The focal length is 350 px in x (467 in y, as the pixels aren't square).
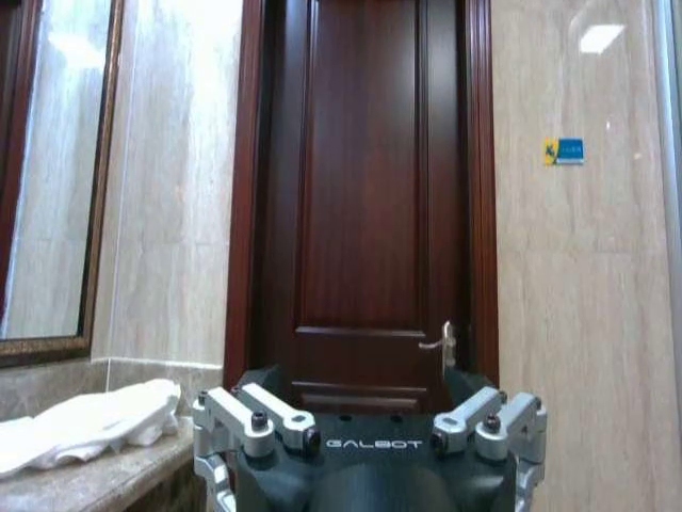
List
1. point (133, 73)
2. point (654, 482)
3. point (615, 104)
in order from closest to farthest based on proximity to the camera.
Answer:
point (654, 482) → point (615, 104) → point (133, 73)

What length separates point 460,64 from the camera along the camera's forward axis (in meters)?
1.224

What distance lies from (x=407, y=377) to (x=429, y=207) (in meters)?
0.437

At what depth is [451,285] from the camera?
116.7 centimetres

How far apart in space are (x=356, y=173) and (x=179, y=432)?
0.816m

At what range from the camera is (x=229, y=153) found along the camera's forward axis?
118.6 centimetres

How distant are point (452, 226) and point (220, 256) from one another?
78.0cm

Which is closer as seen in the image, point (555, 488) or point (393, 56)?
point (555, 488)

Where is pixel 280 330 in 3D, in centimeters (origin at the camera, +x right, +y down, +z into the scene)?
(-21.8, 18.2, 119.6)

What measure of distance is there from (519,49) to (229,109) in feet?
3.221

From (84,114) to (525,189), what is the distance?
1.506 metres

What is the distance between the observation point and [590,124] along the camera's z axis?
109.8 centimetres

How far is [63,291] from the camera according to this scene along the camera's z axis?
115.9 cm

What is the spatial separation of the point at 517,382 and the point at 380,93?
85.0 centimetres

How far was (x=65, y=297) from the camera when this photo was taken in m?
1.155

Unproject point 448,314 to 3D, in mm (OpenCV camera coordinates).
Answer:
(345, 137, 1158)

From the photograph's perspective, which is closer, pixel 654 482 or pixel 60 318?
pixel 654 482

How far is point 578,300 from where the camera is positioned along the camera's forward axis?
1.040m

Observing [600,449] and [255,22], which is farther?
[255,22]

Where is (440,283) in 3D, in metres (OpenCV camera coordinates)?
(0.324, 0.060, 1.172)

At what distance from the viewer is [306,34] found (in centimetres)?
131.2

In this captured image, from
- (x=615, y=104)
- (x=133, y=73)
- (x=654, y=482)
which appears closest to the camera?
(x=654, y=482)

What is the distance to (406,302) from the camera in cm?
117.5
